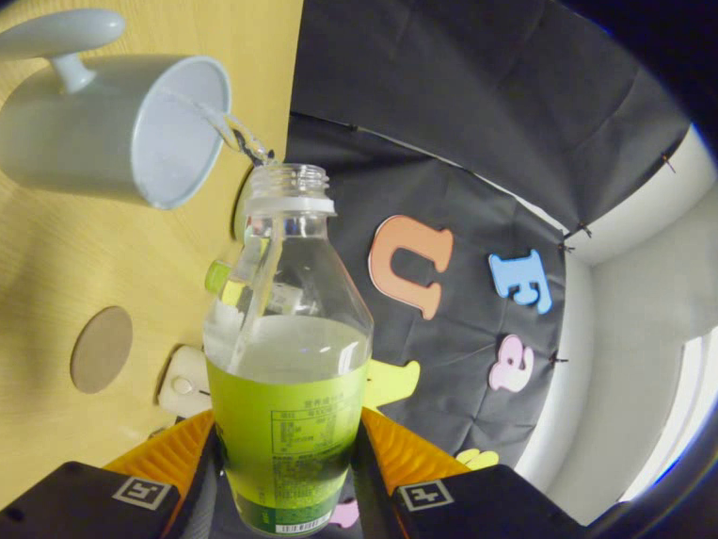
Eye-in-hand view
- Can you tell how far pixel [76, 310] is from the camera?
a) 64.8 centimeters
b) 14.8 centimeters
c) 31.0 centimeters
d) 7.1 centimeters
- b
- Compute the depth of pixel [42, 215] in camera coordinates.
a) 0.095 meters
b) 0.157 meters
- a
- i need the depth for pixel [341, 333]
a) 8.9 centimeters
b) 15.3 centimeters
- a
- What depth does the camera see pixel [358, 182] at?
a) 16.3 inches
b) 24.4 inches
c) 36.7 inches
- c
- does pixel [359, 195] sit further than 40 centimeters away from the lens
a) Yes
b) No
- a
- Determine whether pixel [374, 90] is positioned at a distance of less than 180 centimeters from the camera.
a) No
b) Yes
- b
